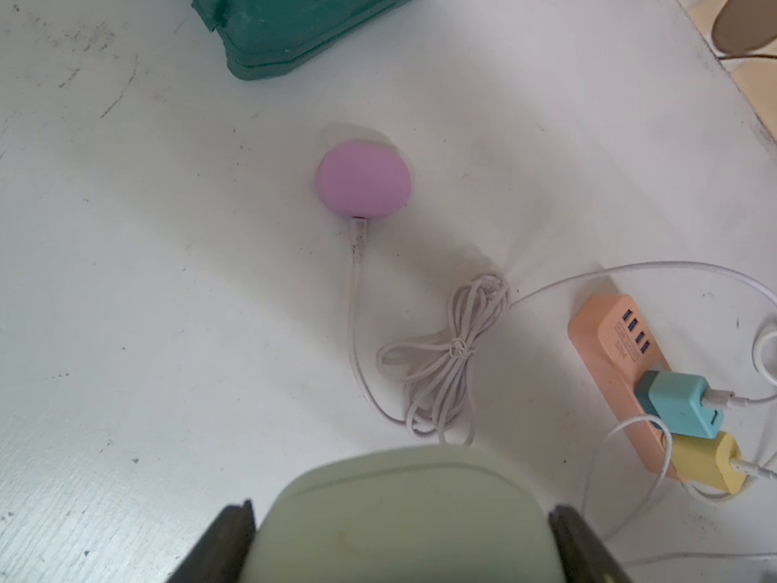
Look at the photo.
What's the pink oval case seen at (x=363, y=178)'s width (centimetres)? 6.1 centimetres
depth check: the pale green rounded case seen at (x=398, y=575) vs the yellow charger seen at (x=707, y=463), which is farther the yellow charger
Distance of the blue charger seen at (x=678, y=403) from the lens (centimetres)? 33.4 centimetres
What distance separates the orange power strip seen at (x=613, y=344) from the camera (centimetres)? 35.9 centimetres
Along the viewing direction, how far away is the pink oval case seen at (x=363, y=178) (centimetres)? 28.1 centimetres
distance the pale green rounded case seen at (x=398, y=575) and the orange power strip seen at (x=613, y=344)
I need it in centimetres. 33.4 centimetres
